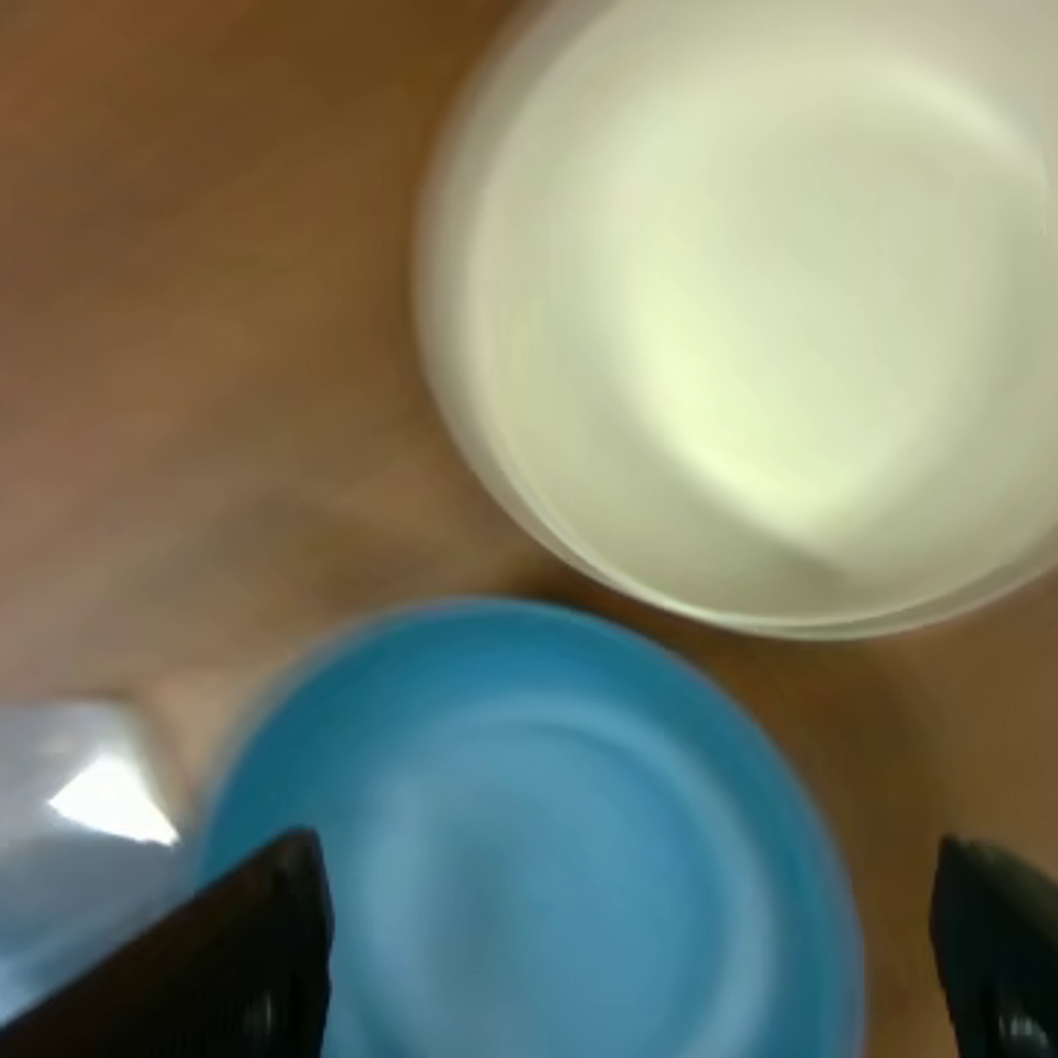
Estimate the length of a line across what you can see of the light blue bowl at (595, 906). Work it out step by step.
Real size ≈ 19.1 cm
Edge pixels: (210, 828), (824, 828)
Size in the image = 824 - 210 = 614 px
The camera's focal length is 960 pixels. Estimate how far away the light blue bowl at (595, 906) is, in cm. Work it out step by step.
Distance from the camera = focal length * real size / size in the image = 960 * 19.1 / 614 = 29.9 cm
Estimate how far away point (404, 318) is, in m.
0.33
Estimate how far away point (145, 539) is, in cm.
34.8
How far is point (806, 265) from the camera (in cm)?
30.4
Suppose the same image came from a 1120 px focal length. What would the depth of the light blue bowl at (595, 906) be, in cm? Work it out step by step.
Distance from the camera = focal length * real size / size in the image = 1120 * 19.1 / 614 = 34.8 cm
